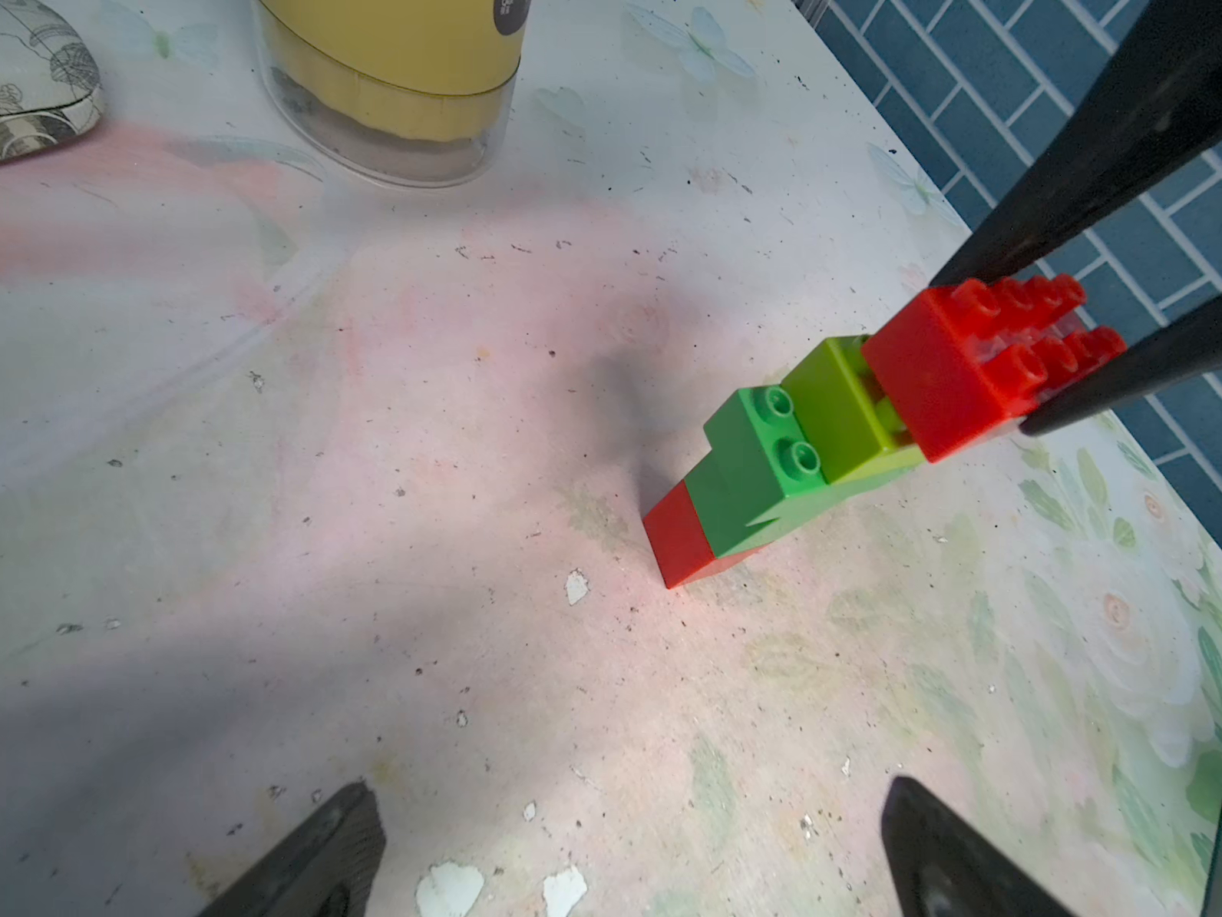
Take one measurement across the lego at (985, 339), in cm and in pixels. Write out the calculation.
True size ≈ 2.7 cm
Endpoints: (952, 287), (1031, 411)
Apparent size = √((1031 − 952)² + (411 − 287)²) = 147 px
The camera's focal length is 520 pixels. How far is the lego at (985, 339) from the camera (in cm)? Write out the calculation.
Distance from the camera = focal length × true size / apparent size = 520 × 2.7 / 147 = 9.6 cm
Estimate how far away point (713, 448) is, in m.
0.162
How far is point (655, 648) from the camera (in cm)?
20.7
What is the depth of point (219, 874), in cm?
13.5
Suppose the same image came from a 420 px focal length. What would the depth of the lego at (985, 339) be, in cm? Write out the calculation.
Distance from the camera = focal length × true size / apparent size = 420 × 2.7 / 147 = 7.7 cm
